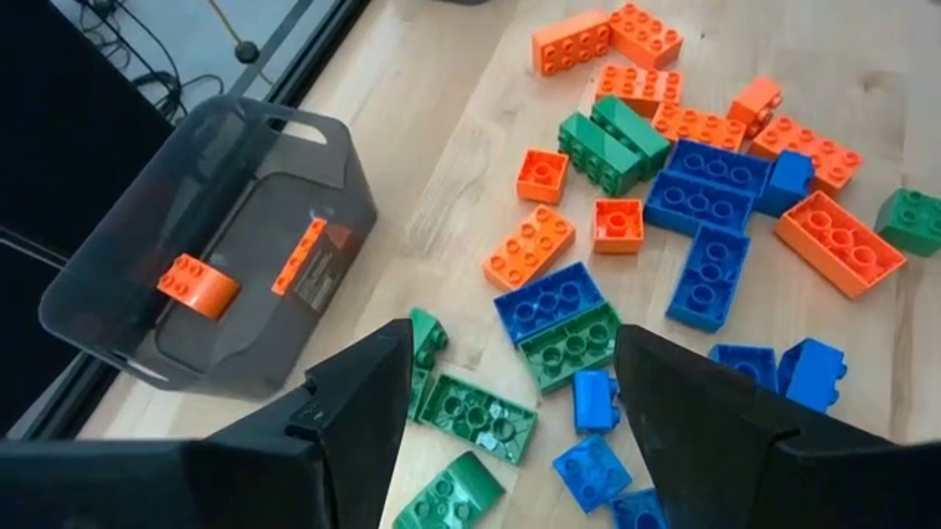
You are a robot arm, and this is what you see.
[request] Tell the distance of the fingers tips to the green block seen at (574,346). In cm, please. Digits only.
[reply] 20.5
[request] Tell the distance of the fingers tips to the orange brick seen at (825,234). In cm, please. Digits only.
[reply] 29.4
[request] Tell the distance of the fingers tips to the green studded plastic brick seen at (465,410). In cm, please. Digits only.
[reply] 20.0
